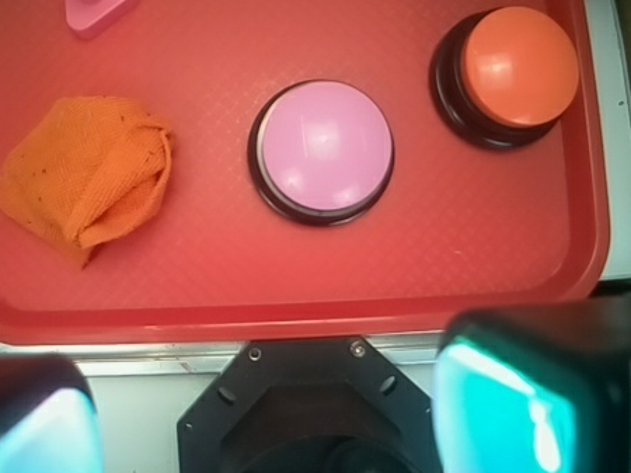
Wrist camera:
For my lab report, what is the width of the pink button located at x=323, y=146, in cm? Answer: Approximately 8.0 centimeters
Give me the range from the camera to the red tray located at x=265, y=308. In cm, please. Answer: Approximately 27.9 centimeters
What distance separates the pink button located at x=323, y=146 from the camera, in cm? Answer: Approximately 25.5 centimeters
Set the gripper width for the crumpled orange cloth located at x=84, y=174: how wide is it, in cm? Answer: Approximately 9.8 centimeters
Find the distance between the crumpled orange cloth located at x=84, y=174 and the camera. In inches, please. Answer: Approximately 9.9 inches
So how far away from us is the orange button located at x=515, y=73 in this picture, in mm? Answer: Approximately 256 millimeters
